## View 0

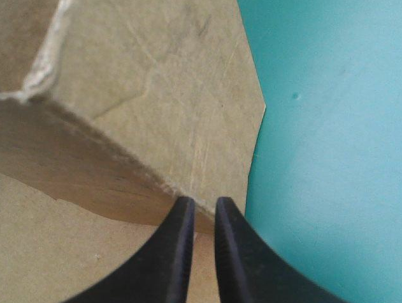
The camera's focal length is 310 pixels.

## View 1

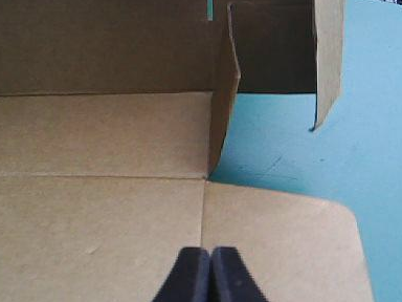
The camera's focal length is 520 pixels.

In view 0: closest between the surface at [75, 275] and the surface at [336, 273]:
The surface at [336, 273].
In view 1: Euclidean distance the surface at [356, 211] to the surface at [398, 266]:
5.4 centimeters.
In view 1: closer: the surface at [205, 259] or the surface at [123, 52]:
The surface at [205, 259].
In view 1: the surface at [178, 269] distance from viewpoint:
10.4 centimeters.
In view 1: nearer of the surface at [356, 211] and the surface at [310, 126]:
The surface at [356, 211].
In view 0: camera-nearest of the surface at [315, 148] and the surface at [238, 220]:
The surface at [238, 220].
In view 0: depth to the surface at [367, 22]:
23.5 centimeters.
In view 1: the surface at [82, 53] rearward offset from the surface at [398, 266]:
9.1 centimeters.
